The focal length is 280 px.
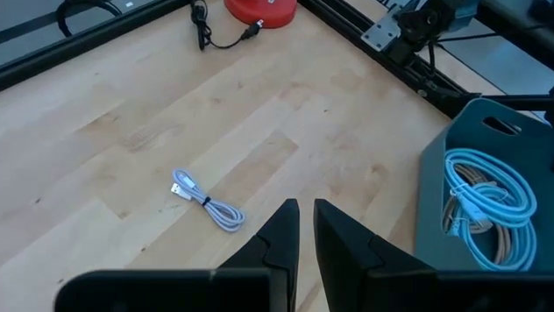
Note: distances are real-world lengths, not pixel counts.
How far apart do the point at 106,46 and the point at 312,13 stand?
407 mm

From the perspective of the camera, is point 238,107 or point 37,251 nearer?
point 37,251

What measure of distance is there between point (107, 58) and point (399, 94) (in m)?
0.524

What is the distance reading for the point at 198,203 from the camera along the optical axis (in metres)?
0.379

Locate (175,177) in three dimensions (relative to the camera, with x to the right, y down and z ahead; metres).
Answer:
(-0.130, 0.028, 0.365)

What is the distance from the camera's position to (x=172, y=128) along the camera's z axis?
0.419 m

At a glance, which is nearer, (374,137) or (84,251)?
(84,251)

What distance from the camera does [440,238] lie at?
360 millimetres

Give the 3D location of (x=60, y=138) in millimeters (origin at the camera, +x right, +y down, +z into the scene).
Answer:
(-289, -23, 376)

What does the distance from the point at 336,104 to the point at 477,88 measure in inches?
14.22

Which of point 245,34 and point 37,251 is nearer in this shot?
point 37,251

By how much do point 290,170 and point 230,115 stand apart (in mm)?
130

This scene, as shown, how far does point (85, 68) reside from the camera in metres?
0.430

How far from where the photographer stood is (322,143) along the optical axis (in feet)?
1.528

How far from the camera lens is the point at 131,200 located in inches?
14.23

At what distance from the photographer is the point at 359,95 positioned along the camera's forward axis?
21.02 inches

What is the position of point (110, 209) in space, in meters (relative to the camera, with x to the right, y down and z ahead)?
(-0.207, 0.066, 0.351)

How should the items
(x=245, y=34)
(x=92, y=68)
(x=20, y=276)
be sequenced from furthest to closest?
(x=245, y=34) > (x=92, y=68) > (x=20, y=276)

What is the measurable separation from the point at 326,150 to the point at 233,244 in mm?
207

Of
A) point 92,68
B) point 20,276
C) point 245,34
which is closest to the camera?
point 20,276

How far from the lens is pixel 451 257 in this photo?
0.347 meters

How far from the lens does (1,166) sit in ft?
1.132

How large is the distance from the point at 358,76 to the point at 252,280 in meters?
0.574
